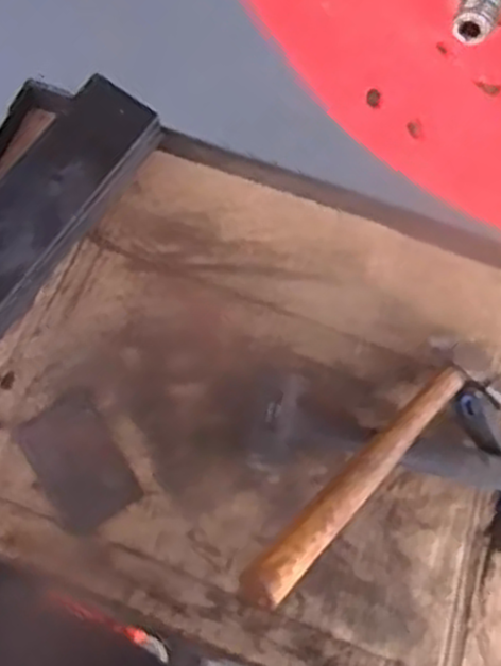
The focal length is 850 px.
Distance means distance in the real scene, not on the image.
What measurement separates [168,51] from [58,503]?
50.4cm

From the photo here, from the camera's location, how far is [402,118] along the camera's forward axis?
31.6 cm

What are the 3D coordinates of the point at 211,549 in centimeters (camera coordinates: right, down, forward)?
(-3.4, 18.1, 72.2)

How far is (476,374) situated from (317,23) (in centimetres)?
56.2

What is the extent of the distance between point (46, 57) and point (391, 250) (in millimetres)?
405

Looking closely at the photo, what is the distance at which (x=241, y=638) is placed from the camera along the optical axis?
682mm

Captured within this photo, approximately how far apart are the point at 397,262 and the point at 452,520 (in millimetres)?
250

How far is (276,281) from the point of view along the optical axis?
2.758ft

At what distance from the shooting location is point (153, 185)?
0.862 m

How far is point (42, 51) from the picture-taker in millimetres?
838

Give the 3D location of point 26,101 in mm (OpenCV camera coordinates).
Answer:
(-236, -244, 862)

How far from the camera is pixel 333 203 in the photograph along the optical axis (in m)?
0.887

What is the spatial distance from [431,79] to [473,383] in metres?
0.542

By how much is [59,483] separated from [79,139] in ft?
1.073

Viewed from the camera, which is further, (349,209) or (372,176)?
(372,176)

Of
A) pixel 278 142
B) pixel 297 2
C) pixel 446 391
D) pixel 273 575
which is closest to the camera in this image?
pixel 297 2

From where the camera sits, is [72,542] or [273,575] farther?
[72,542]

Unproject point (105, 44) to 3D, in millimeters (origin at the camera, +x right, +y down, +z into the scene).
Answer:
(-153, -307, 874)

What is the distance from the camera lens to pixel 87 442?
2.446ft

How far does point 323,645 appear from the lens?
27.83 inches

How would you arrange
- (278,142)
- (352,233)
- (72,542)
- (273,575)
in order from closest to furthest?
(273,575) → (72,542) → (352,233) → (278,142)

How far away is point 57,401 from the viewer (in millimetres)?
759

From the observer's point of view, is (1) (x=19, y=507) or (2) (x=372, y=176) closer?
(1) (x=19, y=507)
